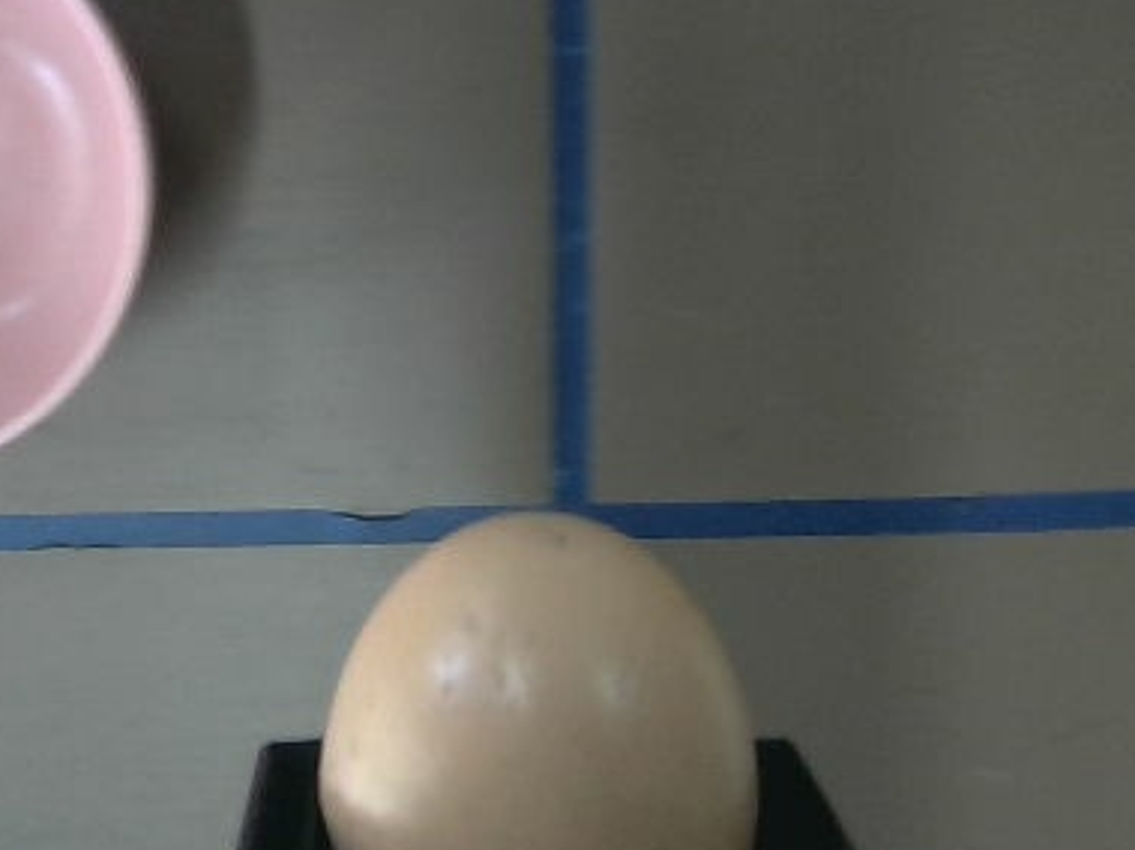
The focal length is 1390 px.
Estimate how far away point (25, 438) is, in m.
0.366
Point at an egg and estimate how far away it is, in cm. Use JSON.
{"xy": [540, 752], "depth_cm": 12.8}
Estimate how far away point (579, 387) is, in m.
0.348
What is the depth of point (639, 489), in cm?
35.2
